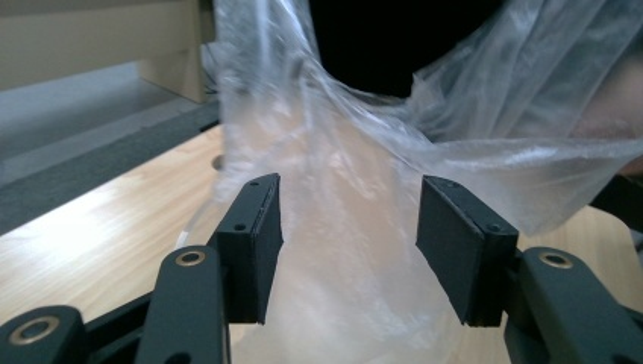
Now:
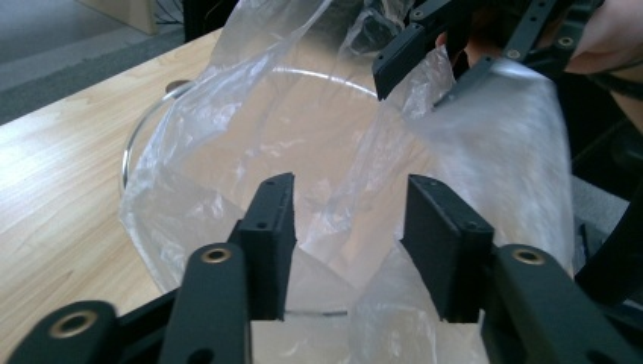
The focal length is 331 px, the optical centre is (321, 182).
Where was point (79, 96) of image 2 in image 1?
[135, 172]
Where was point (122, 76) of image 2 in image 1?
[173, 152]
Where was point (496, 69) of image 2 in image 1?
moved
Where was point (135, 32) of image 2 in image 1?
[187, 102]
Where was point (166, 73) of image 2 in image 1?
[212, 147]
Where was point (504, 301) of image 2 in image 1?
on the gripper
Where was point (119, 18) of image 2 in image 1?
[174, 91]
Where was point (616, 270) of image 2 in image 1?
out of view
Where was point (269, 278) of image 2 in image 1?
on the gripper
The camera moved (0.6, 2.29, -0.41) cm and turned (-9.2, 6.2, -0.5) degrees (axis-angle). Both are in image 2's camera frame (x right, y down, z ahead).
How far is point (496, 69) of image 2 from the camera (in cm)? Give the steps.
Same point in image 1: it moved, so can't triangulate
Depth by eye ≈ 16.3 cm
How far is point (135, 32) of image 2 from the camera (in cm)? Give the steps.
Same point in image 1: (187, 102)
Lens distortion: small
With the camera's turn undone = (187, 102) rotated by (9.2, -6.2, 0.5) degrees = (135, 35)
Shift in y = 35 − 32 = 3 px, too small to triangulate
Depth by eye ≈ 175.1 cm
